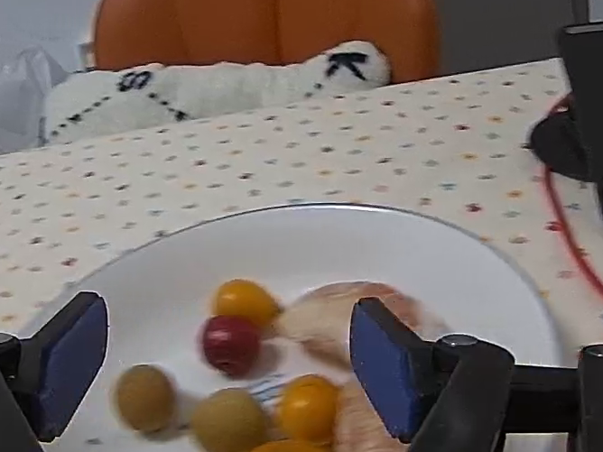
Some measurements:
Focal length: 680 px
the small red fruit seen at [228, 339] width (real) ... 2.5 centimetres.
distance the small red fruit seen at [228, 339] to the plate seen at [293, 250] ... 5.8 centimetres.
farthest of the white plush cushion and the plate ... The white plush cushion.
